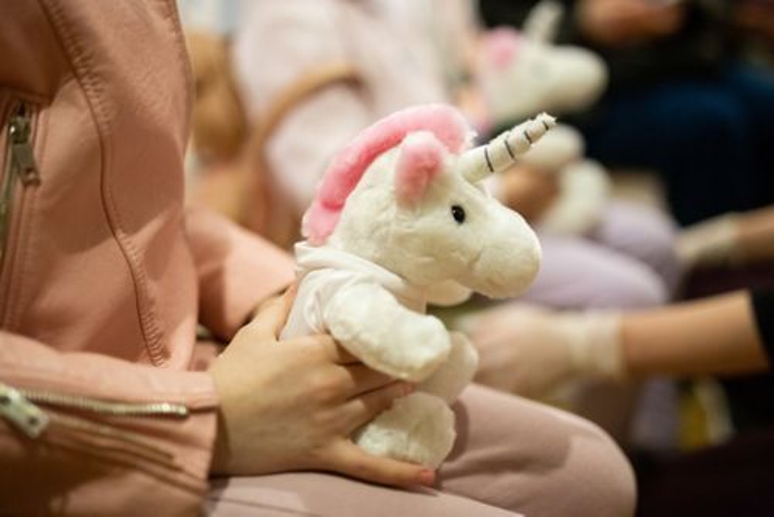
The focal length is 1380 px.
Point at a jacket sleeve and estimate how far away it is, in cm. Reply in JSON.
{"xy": [232, 271], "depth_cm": 101.1}
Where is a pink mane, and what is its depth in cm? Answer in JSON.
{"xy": [370, 152], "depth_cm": 85.8}
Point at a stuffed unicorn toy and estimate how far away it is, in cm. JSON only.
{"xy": [412, 260], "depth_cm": 84.2}
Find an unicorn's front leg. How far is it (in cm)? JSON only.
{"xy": [386, 332], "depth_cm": 80.9}
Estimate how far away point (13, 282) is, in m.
0.820
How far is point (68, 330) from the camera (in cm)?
84.7
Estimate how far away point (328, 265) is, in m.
0.850
